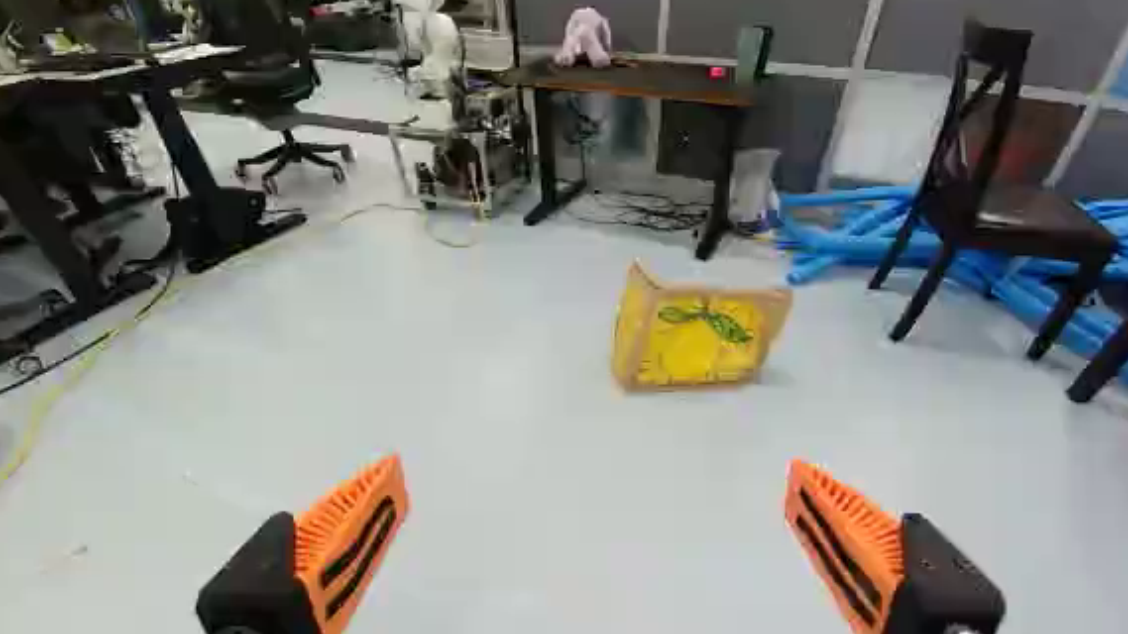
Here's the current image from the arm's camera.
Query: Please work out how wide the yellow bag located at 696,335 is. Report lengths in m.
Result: 0.30
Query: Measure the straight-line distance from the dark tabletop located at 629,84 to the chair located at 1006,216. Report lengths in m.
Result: 1.30
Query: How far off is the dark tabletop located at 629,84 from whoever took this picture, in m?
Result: 1.77
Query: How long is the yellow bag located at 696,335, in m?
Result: 0.46
